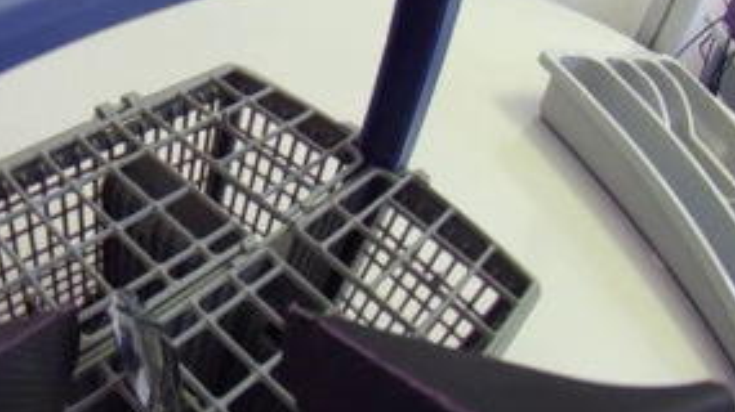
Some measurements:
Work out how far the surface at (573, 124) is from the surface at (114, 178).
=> 16.6 inches
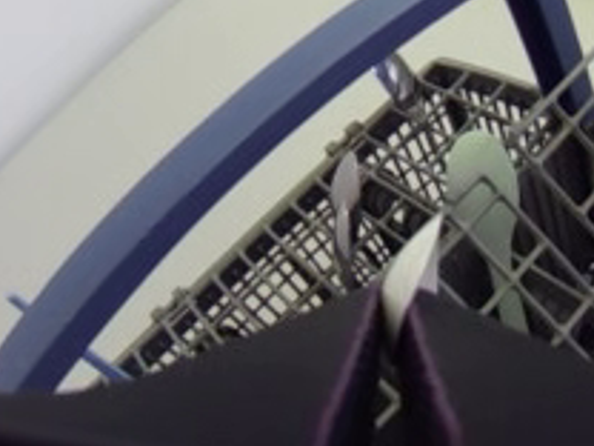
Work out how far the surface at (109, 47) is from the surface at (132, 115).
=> 6.0 inches
